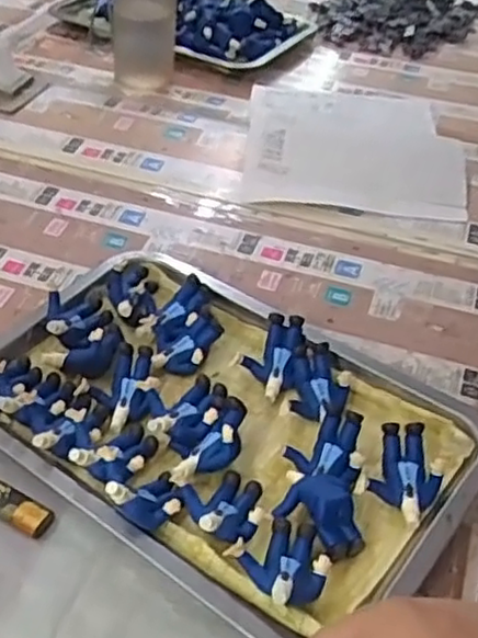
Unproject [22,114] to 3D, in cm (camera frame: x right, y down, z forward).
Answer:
(-22.1, -20.7, 75.2)

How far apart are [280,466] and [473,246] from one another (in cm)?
29.0

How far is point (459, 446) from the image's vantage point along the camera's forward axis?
0.467 metres

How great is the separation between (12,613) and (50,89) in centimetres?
58.4

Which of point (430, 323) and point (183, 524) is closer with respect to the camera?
point (183, 524)

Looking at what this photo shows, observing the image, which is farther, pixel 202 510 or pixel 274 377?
pixel 274 377

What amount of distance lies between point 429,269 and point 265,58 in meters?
0.382

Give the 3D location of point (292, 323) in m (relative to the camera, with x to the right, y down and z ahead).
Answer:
(0.035, 0.004, 0.512)

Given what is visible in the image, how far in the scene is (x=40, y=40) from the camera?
93.5 cm

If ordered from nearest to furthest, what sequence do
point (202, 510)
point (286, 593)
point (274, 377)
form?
point (286, 593) < point (202, 510) < point (274, 377)

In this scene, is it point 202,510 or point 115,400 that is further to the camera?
point 115,400

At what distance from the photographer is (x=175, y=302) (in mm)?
540

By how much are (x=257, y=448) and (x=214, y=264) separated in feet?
0.627

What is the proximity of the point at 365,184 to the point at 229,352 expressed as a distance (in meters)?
0.241

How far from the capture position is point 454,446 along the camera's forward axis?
0.469m

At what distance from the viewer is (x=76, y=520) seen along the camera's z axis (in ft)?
1.380

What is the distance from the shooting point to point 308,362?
490 mm

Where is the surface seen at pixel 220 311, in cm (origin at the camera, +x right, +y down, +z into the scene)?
(-1.4, -0.4, 55.1)

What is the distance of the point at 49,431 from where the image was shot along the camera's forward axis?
0.438m

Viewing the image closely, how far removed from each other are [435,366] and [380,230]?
0.154m

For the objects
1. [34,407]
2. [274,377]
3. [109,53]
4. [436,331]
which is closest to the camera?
[34,407]

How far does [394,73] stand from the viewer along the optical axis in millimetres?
932

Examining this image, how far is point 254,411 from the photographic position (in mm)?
497
